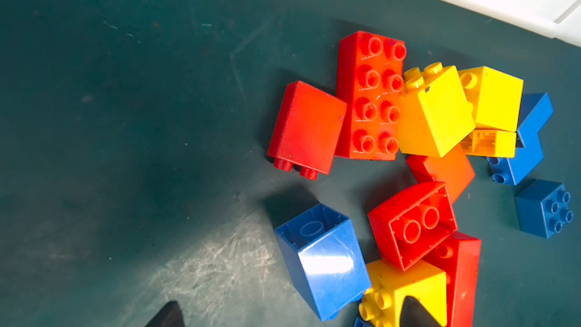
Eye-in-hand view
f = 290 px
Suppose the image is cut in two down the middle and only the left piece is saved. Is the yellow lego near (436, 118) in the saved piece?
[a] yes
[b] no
[b] no
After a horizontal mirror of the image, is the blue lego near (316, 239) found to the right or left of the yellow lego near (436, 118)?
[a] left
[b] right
[b] right
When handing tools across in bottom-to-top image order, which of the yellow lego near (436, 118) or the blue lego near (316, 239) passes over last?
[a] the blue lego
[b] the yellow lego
[b] the yellow lego
